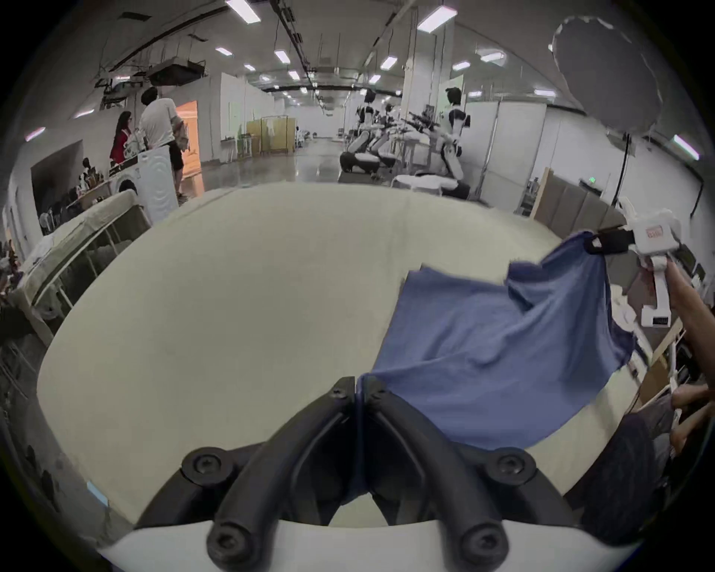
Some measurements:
Question: What's the range from the camera to the point at 215,317?
1) 27.3 centimeters 2) 42.1 centimeters 3) 100.1 centimeters 4) 64.9 centimeters
Answer: 1

Question: In this image, which is closer: the point at 190,301 or the point at 387,108?
1) the point at 190,301 2) the point at 387,108
Answer: 1

Question: Is the point at 284,229 in front of the point at 203,329, as seen from the camera?
1) Yes 2) No
Answer: 2

Question: Estimate the distance between the camera and the point at 222,387.
1) 19.6 centimeters 2) 29.5 centimeters 3) 44.5 centimeters 4) 13.0 centimeters
Answer: 1

Question: Tell me how far it is between the point at 190,301 and the point at 284,229.
1) 10.6 centimeters 2) 29.1 centimeters 3) 48.2 centimeters 4) 17.6 centimeters
Answer: 2

